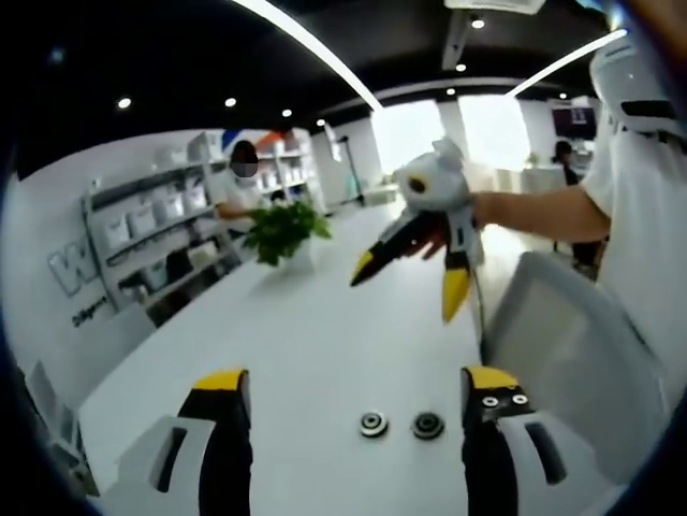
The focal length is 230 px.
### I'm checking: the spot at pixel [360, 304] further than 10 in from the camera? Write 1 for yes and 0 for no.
1

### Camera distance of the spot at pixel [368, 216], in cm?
The depth of the spot at pixel [368, 216] is 165.2 cm.

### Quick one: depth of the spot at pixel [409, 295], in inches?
The estimated depth of the spot at pixel [409, 295] from the camera is 22.6 in.

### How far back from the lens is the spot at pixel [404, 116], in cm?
From the viewpoint of this photo, the spot at pixel [404, 116] is 421.8 cm away.

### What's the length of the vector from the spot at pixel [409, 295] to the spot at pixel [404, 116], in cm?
Between the spot at pixel [409, 295] and the spot at pixel [404, 116], the distance is 506.5 cm.

